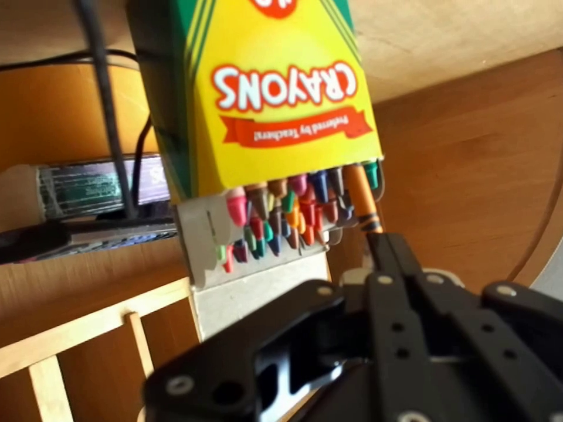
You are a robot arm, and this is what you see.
measured distance pixel <329, 217> to the orange crayon at <363, 198> ... 0.9 inches
measured distance the crayon box at <280, 93> to pixel <460, 315> ... 3.7 inches
measured distance pixel <464, 91> to pixel <355, 159> ... 16.0 inches
measured distance pixel <115, 338> to pixel <503, 291> ... 12.5 inches
pixel <329, 217> distance from lens ... 7.4 inches
shallower of pixel <134, 353> and the orange crayon at <363, 198> ... The orange crayon at <363, 198>
camera range to the crayon box at <280, 93> ... 6.0 inches
larger camera distance pixel <460, 315> or pixel <355, 159> ... Pixel <355, 159>
